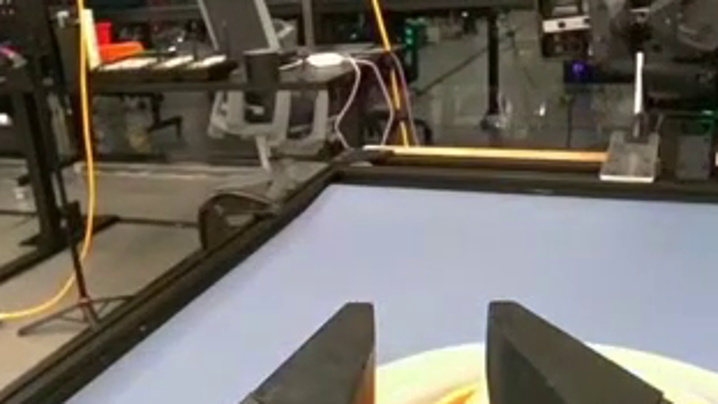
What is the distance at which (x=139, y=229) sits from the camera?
3.210 m

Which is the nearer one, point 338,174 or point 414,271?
point 414,271

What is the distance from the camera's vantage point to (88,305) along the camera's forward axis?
8.014 feet

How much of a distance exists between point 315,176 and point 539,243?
0.276 meters

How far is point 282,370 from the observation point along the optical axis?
0.268ft

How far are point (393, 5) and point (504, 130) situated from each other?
0.774 metres

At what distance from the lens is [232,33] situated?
9.421 ft

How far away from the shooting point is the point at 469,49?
3.474 metres

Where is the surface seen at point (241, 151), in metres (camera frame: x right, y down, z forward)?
(-0.614, -0.264, 3.897)

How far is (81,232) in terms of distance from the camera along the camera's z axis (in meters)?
3.205

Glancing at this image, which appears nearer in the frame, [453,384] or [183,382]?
[453,384]

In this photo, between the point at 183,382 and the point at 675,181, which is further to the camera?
the point at 675,181

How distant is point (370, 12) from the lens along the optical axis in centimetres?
344.7

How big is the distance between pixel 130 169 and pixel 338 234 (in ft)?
11.887

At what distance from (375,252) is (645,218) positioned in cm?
24.5

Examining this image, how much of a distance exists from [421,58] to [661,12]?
10.089 ft

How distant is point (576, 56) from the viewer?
60.1cm

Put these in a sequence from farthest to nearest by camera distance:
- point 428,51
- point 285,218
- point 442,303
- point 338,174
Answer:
point 428,51 > point 338,174 > point 285,218 > point 442,303

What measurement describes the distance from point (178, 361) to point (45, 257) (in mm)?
2773

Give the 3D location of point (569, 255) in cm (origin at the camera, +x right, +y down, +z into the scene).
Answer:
(17.0, 4.3, 60.5)

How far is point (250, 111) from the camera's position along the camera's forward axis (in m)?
3.065

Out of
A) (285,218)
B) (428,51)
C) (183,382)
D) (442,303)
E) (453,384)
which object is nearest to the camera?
(453,384)

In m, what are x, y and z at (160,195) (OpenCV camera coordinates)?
(-0.972, -0.034, 3.656)
